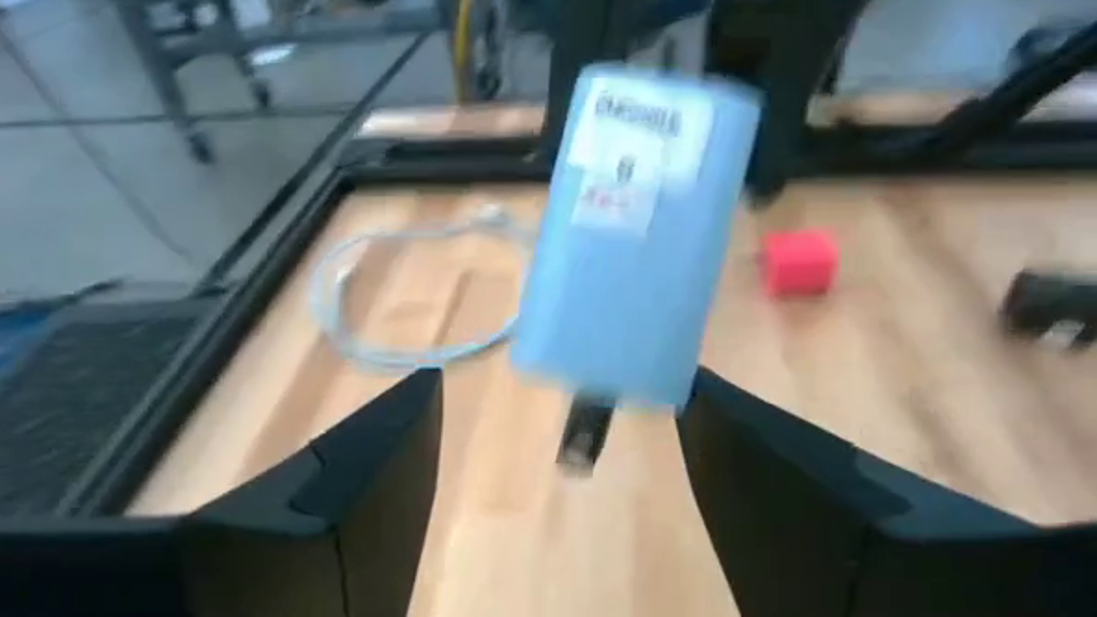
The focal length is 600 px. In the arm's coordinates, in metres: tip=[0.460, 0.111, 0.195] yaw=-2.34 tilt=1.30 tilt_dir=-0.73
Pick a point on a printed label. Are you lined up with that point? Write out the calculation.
Printed label: at (625, 141)
Going straight down, the gripper lands at: (564, 404)
Error right in the image ≈ 0.014 m
Error up in the image ≈ 0.017 m
Image right, in the arm's axes = (cos(yaw), sin(yaw)) = (cos(-2.34), sin(-2.34)) = (-0.696, -0.718)
Image up, in the arm's axes = (-sin(yaw), cos(yaw)) = (0.718, -0.696)
Move = error right * image right + error up * image up = 0.014 * (-0.696, -0.718) + 0.017 * (0.718, -0.696) = (0.002, -0.022) m
New position = tip + move = (0.460, 0.111) + (0.002, -0.022) = (0.462, 0.089) m
Distance to move = sqrt(0.002^2 + (-0.022)^2) = 0.022 m
Lined up (within 0.02 m)? 0.022 >= 0.02, so no
